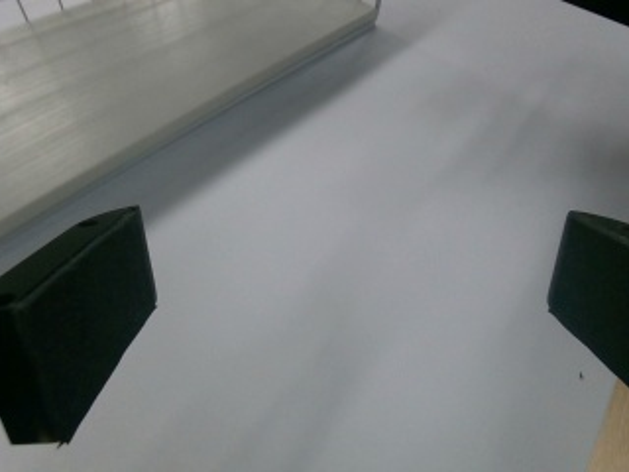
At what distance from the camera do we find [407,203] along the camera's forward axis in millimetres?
246

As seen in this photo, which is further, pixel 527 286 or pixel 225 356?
pixel 527 286

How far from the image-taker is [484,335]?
7.85 inches

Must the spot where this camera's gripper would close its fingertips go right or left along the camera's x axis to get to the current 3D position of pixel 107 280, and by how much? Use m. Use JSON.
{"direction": "left", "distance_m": 0.050}

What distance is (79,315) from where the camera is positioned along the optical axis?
0.071 m

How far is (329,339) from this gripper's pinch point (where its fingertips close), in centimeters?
9.2

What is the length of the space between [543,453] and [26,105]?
1.033 feet

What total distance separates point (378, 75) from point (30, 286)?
30.3 cm

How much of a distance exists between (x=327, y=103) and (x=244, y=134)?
2.58 inches

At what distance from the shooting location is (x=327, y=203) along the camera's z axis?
240 mm

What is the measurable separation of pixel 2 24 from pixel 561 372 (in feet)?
1.344

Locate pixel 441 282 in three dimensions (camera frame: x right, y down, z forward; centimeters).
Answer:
(6.5, 2.3, 21.6)

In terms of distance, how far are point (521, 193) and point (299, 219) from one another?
0.139m

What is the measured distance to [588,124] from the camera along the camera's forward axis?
0.309m

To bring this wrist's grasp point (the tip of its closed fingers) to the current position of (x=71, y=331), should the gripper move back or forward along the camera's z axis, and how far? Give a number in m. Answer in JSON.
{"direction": "back", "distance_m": 0.043}

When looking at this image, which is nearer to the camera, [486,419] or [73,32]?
[486,419]

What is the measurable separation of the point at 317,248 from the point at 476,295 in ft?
0.275

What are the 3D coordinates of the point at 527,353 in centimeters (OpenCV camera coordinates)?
(9.9, 5.5, 19.6)

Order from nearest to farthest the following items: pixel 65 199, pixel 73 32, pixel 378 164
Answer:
pixel 65 199 < pixel 378 164 < pixel 73 32

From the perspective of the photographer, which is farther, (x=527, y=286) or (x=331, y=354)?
(x=527, y=286)

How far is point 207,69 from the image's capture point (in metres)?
0.282

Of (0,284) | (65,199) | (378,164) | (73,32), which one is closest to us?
(0,284)

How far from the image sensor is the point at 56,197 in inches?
8.38

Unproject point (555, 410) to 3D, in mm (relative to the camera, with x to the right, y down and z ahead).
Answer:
(104, 75, 181)

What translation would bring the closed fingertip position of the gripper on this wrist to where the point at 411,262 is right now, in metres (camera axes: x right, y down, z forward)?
(0.039, 0.012, 0.110)

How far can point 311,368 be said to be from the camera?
183 millimetres

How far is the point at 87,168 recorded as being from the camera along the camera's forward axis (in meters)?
0.221
